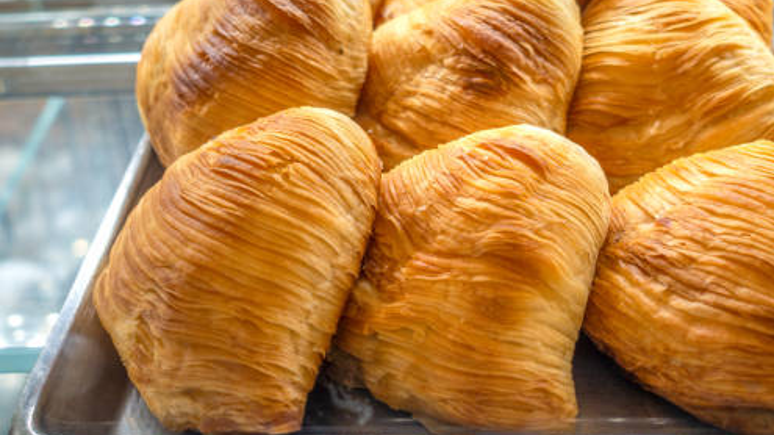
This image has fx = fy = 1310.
Q: I'd like the distance from the camera to the golden brown pastry @ (241,271). Tell me briefly.
A: About 45.7 centimeters.
Q: What's the length of the vector from point (219,10) to the golden brown pastry @ (241,271)? Tell me briefly.
A: ~12.6 centimeters
Q: Work out how far point (30,215) is from the camera's viewpoint. Tell me briefly.
A: Roughly 61.3 centimeters from the viewpoint.
